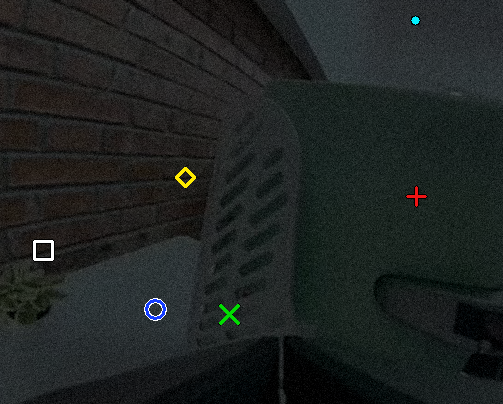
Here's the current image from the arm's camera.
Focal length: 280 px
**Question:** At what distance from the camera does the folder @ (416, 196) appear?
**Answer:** Estimated at 15.9 cm.

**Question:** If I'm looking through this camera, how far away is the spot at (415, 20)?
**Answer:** The depth is 235.8 cm.

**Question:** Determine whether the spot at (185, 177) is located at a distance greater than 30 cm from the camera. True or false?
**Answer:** True

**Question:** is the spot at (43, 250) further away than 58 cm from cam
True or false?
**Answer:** False

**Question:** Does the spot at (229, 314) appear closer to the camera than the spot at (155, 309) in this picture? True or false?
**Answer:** True

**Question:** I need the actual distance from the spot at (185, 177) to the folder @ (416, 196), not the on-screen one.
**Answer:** 67.5 cm or so.

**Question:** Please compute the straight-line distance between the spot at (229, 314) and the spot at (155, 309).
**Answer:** Close to 20.3 cm.

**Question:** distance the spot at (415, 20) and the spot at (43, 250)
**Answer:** Around 348.1 cm, point to point.

